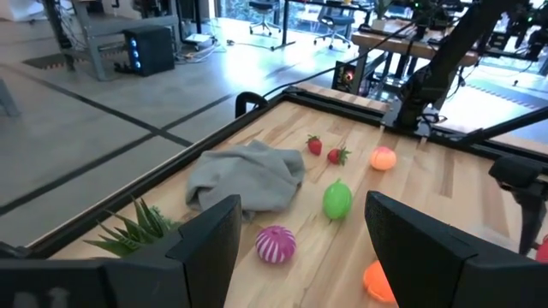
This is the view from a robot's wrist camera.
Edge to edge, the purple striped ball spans 5.6 centimetres.
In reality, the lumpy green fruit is 5.8 centimetres wide.
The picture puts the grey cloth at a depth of 48.2 centimetres.
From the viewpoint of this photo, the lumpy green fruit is 46.0 centimetres away.
